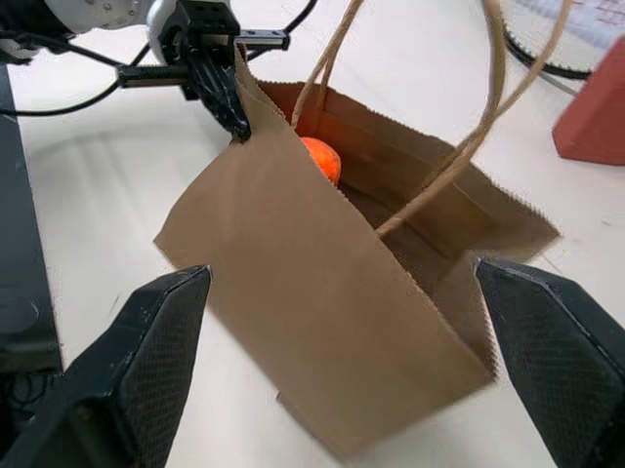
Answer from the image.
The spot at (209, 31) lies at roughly 244 mm from the camera.
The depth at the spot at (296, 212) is 193 mm.
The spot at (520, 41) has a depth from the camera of 512 mm.
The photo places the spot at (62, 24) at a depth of 264 mm.
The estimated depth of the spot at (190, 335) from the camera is 87 mm.
